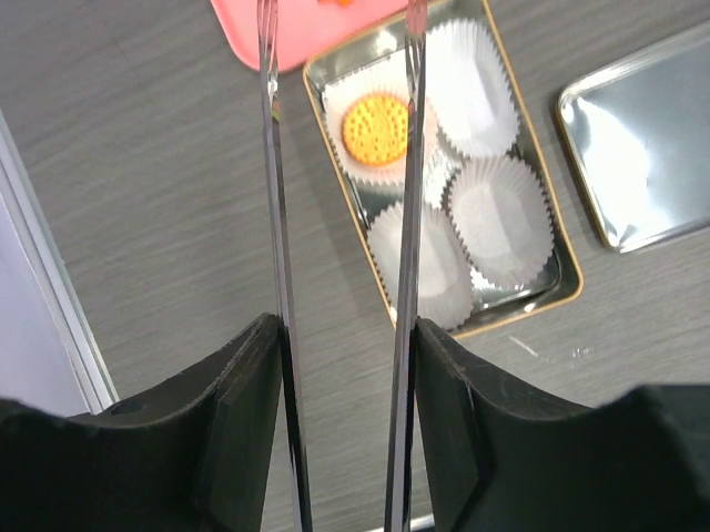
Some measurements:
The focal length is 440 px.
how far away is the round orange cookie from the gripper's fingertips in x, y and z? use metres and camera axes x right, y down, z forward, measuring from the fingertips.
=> (0.016, -0.117, 0.144)
